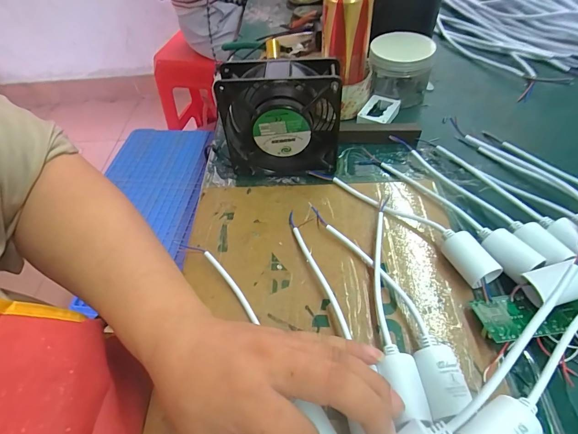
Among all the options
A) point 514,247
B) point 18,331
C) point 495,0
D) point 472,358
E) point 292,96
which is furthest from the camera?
point 495,0

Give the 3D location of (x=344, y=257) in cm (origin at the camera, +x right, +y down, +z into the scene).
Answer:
(5.3, 3.8, 32.5)

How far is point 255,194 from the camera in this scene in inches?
15.17

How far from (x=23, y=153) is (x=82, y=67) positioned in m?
1.938

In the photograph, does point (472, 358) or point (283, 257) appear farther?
point (283, 257)

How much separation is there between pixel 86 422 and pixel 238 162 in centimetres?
27.3

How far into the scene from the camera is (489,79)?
49.1 cm

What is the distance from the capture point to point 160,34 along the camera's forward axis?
1.571 metres

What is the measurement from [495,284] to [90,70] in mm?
2133

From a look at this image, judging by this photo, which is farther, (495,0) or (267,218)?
(495,0)

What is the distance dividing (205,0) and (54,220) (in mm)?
1030

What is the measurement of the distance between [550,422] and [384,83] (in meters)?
0.417

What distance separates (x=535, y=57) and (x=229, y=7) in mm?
877

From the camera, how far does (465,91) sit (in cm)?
48.6

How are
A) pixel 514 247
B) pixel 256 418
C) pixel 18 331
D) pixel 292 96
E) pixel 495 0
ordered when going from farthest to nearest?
pixel 495 0
pixel 292 96
pixel 514 247
pixel 18 331
pixel 256 418

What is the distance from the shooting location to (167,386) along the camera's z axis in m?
0.211

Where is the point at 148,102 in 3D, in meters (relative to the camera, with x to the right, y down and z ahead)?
(-0.779, -0.636, 1.899)

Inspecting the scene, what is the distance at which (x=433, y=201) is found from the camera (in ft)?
1.188

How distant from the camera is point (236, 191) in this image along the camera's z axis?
388 millimetres

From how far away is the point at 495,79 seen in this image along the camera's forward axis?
1.607 ft

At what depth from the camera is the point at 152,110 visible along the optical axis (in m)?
1.921

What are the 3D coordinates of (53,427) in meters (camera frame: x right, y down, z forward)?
(-0.134, 0.119, 0.195)

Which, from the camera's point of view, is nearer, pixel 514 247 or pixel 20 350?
pixel 20 350
